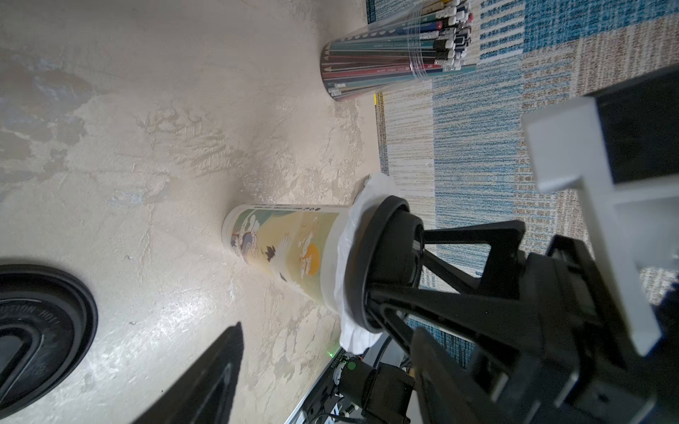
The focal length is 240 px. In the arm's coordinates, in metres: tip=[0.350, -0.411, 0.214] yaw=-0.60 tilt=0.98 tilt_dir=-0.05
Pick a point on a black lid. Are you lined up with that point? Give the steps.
Black lid: at (382, 221)
Spot straight below the gripper: (160, 263)
Offset right in the picture: about 0.066 m
Offset up in the picture: about 0.040 m
Picture right, in the arm's axes = (cos(yaw), sin(yaw)) = (cos(-0.60), sin(-0.60)) = (0.825, -0.565)
Picture up, in the arm's axes = (-sin(yaw), cos(yaw)) = (0.565, 0.825)
Move = offset right * picture right + offset up * picture up = 0.066 * (0.825, -0.565) + 0.040 * (0.565, 0.825) = (0.077, -0.004) m
New position = tip + move = (0.350, -0.411) + (0.077, -0.004) = (0.427, -0.415) m
Distance to move = sqrt(0.077^2 + (-0.004)^2) = 0.077 m
Lined up (within 0.02 m)? 0.077 >= 0.02, so no
